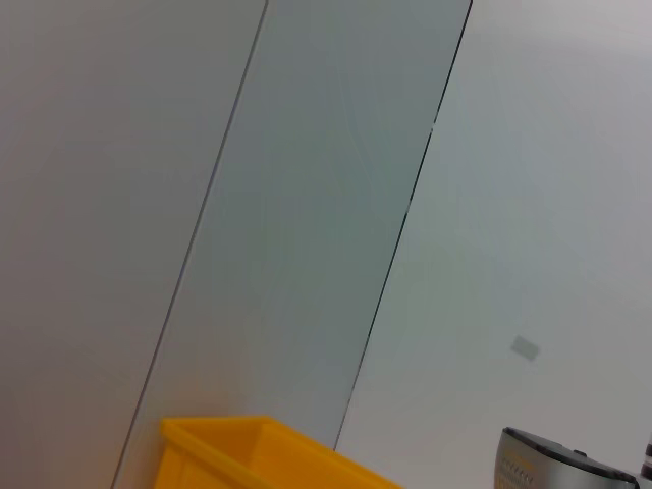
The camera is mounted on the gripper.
Can you tell me which is farther away, the spot at pixel (269, 206) or the spot at pixel (63, 94)?
=> The spot at pixel (269, 206).
How much farther into the scene does the spot at pixel (309, 369) lie than the yellow bin at (255, 454), in centimetres? No need to be exact. Write numbers in words.
=> Twelve centimetres.
depth of the spot at pixel (274, 355)
Report lengths in centimetres. No need to be exact. Write numbers in words.
=> Sixty-four centimetres.
How far away from the viewer does the spot at pixel (242, 374) sit, in centimetres? No need to be exact. Write numbers in words.
=> Sixty centimetres.
If I'm looking through this camera, how far away is the spot at pixel (233, 430), in centimetres? No need to be exact. Write numbers in words.
=> Fifty-seven centimetres.
